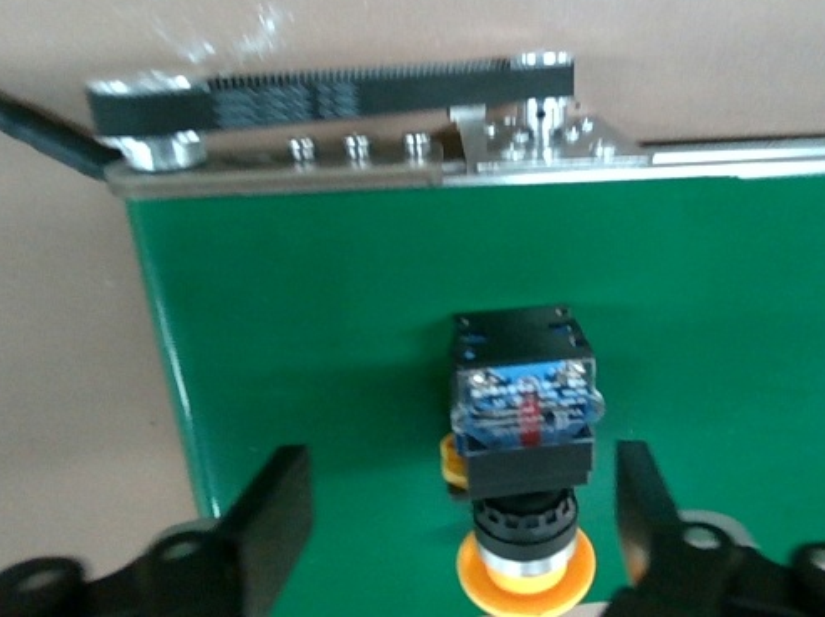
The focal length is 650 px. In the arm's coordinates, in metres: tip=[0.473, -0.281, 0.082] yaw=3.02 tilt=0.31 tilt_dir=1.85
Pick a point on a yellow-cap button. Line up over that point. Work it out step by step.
Yellow-cap button: at (526, 402)
Going straight down, the gripper lands at: (464, 467)
Error right in the picture ≈ 0.016 m
Error up in the picture ≈ 0.021 m
Picture right, in the arm's axes = (cos(yaw), sin(yaw)) = (cos(3.02), sin(3.02)) = (-0.993, 0.121)
Picture up, in the arm's axes = (-sin(yaw), cos(yaw)) = (-0.121, -0.993)
Move = error right · picture right + error up · picture up = 0.016 · (-0.993, 0.121) + 0.021 · (-0.121, -0.993) = (-0.018, -0.019) m
Goal = tip + move = (0.473, -0.281) + (-0.018, -0.019) = (0.455, -0.300) m
Distance to move = √((-0.018)² + (-0.019)²) = 0.026 m
Lined up to begin with (within 0.02 m)? 0.026 ≥ 0.02, so no
